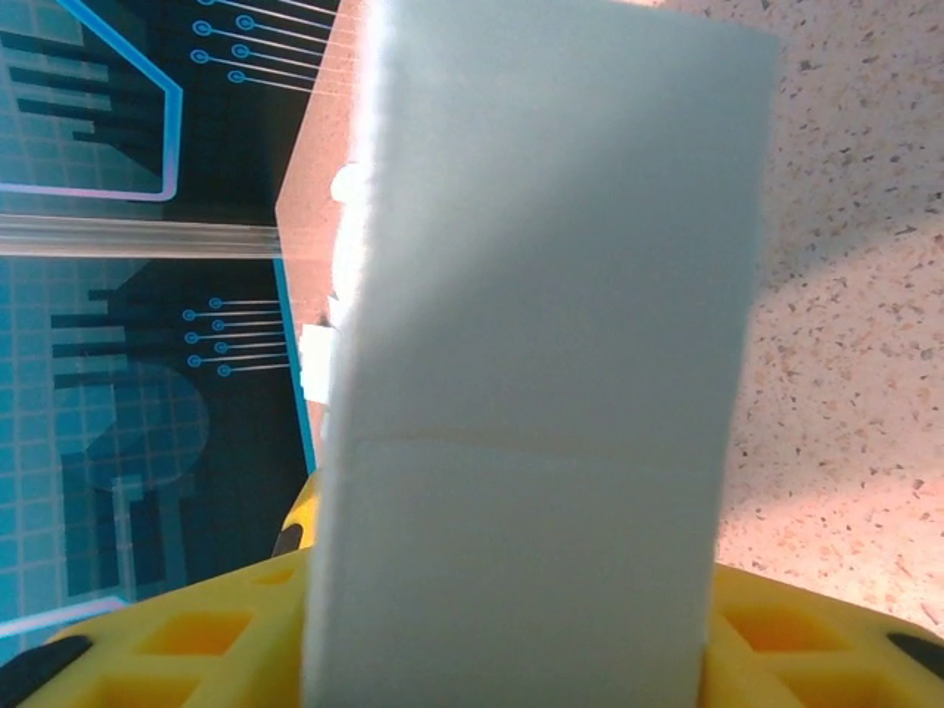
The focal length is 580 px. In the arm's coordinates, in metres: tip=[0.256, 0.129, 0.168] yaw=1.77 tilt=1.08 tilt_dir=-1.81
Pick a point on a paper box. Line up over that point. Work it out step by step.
Paper box: at (546, 370)
Going straight down, the gripper lands at: (935, 450)
Offset right in the image ≈ 0.032 m (as if seen from straight overhead; perspective puts the point's pixel left of the landing spot)
Offset up in the image ≈ 0.036 m
Image right, in the arm's axes = (cos(yaw), sin(yaw)) = (cos(1.77), sin(1.77)) = (-0.198, 0.980)
Image up, in the arm's axes = (-sin(yaw), cos(yaw)) = (-0.980, -0.198)
Move = offset right · image right + offset up · image up = 0.032 · (-0.198, 0.980) + 0.036 · (-0.980, -0.198) = (-0.042, 0.024) m
New position = tip + move = (0.256, 0.129) + (-0.042, 0.024) = (0.214, 0.153) m
Length of the move = √((-0.042)² + 0.024²) = 0.048 m
Lined up already (within 0.02 m)? 0.048 ≥ 0.02, so no
